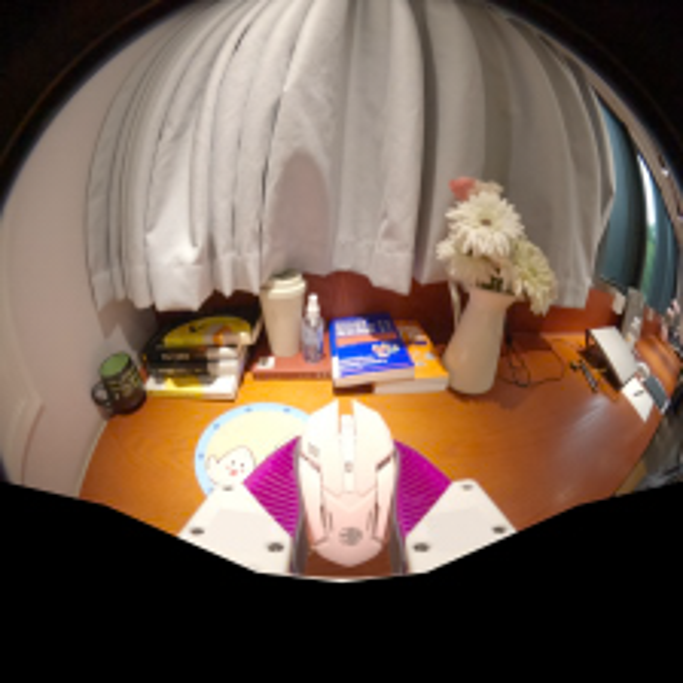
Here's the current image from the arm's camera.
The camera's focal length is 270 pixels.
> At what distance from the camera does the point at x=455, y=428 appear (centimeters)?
41.7 centimeters
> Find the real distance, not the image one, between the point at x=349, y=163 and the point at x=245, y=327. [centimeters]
38.8 centimeters
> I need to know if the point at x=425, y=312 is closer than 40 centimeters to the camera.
no
